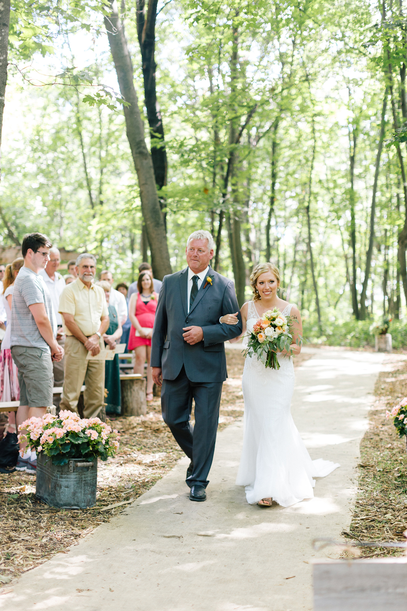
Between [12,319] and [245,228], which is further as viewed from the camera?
[245,228]

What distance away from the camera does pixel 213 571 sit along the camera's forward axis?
11.2ft

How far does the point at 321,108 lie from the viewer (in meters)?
20.2

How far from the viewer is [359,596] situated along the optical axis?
1963 mm

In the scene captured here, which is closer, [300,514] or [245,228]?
[300,514]

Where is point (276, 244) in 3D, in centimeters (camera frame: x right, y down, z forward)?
(486, -404, 3575)

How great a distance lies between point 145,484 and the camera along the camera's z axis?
5.33 meters

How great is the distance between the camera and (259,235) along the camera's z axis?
3500 centimetres

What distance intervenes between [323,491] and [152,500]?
1.60 metres

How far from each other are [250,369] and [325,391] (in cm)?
616

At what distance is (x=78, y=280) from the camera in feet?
22.2

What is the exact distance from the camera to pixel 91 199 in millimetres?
23906

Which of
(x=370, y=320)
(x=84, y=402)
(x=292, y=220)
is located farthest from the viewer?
(x=292, y=220)

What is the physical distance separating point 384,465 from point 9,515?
384cm

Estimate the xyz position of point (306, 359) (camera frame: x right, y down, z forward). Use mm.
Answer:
(3177, 1677, 16562)

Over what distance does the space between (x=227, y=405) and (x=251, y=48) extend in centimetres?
959

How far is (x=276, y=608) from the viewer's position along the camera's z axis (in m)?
2.93

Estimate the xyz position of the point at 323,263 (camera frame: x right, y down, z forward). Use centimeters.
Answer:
(907, -316, 4031)

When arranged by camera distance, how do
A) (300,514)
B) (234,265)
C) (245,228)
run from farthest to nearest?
(245,228)
(234,265)
(300,514)

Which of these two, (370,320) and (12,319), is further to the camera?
(370,320)

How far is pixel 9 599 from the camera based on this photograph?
2.99 meters

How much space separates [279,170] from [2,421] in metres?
17.8

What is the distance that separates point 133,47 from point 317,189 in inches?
588
